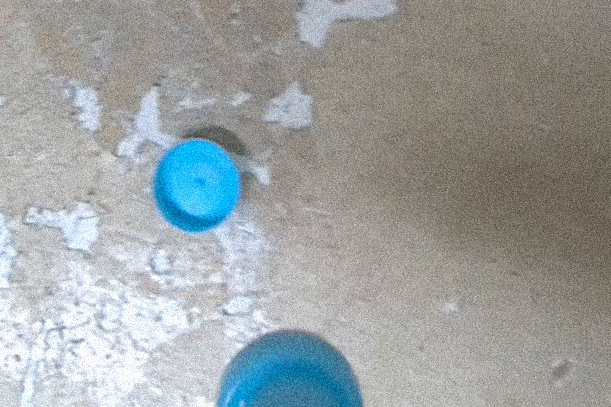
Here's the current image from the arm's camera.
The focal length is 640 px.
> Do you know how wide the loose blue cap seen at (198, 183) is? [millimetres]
about 27 millimetres
